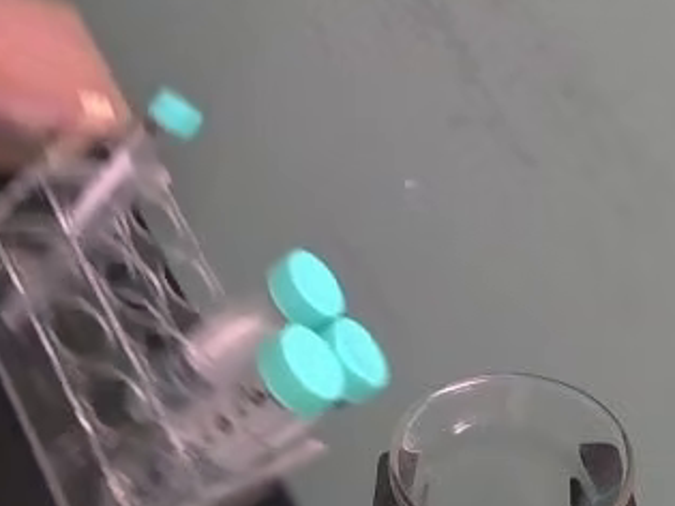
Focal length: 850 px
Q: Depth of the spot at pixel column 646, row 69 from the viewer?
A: Depth: 0.632 m.
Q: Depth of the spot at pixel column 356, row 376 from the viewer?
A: Depth: 0.341 m.
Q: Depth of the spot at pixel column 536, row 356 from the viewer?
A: Depth: 0.729 m.
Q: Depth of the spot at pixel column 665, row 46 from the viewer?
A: Depth: 0.620 m.
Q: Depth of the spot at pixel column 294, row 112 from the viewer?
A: Depth: 0.844 m.
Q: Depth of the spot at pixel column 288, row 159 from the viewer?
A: Depth: 0.857 m.
